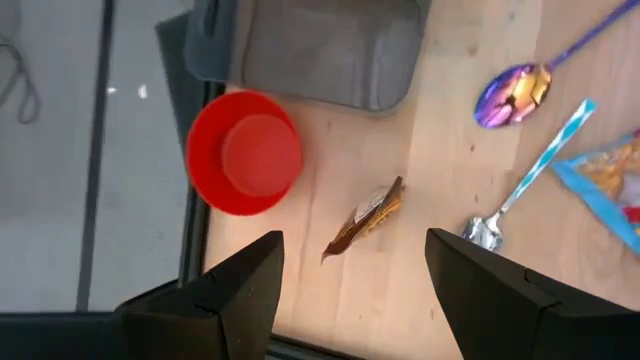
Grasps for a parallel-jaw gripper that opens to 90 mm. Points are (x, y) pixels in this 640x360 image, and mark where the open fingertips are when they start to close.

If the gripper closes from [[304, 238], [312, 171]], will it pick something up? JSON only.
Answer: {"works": false, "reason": "misses"}

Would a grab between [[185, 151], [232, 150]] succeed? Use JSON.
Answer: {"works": true}

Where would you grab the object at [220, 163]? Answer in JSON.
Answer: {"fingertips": [[232, 229], [241, 171]]}

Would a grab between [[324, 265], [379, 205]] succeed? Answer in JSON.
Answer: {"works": true}

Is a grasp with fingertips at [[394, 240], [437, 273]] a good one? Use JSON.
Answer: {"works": false, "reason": "misses"}

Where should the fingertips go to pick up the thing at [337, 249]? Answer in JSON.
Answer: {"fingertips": [[342, 209], [380, 243]]}

